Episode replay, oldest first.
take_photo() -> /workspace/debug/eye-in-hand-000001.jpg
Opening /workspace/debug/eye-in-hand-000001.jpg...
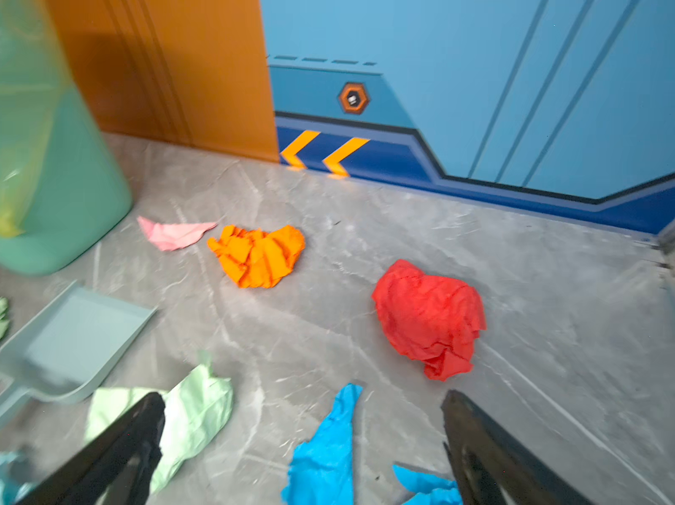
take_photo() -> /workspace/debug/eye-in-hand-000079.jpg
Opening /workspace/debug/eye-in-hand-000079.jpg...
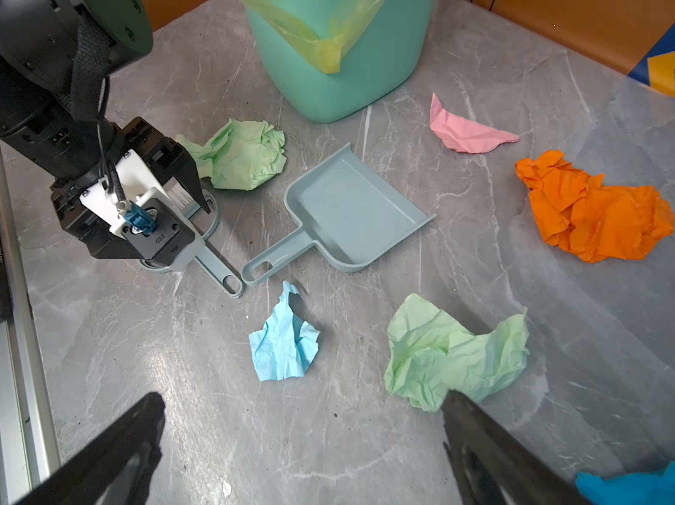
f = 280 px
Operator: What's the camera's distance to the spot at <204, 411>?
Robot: roughly 246 mm
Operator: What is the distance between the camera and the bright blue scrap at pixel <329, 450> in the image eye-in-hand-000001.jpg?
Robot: roughly 245 mm
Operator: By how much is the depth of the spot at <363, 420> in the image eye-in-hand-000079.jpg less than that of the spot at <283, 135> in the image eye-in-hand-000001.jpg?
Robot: 249 mm
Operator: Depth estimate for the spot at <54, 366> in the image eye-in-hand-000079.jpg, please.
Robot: roughly 261 mm
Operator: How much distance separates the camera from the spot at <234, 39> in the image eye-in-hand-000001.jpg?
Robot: roughly 398 mm
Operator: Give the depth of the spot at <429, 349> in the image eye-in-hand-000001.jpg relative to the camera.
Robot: roughly 293 mm
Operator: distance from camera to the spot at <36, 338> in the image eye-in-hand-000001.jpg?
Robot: roughly 289 mm
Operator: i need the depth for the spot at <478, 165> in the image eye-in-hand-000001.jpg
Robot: roughly 445 mm
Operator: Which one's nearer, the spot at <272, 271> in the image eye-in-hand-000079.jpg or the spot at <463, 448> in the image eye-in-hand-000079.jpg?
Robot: the spot at <463, 448> in the image eye-in-hand-000079.jpg
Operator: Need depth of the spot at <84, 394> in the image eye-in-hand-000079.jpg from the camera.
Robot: roughly 252 mm
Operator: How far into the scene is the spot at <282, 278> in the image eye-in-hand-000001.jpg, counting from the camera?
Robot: roughly 353 mm
